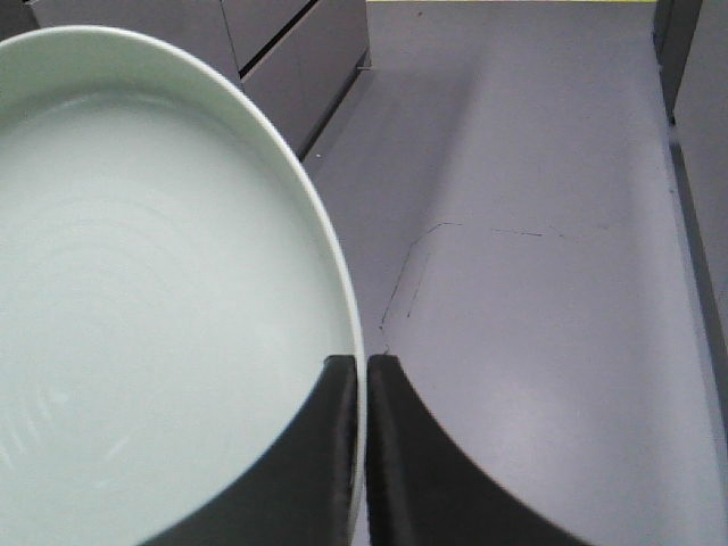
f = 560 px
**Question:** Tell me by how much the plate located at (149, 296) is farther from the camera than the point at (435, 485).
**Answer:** 8.8 cm

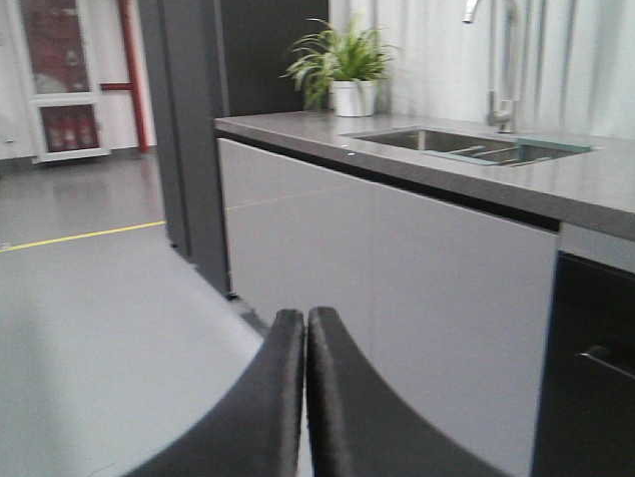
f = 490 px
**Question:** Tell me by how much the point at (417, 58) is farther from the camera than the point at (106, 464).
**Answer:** 50.0 cm

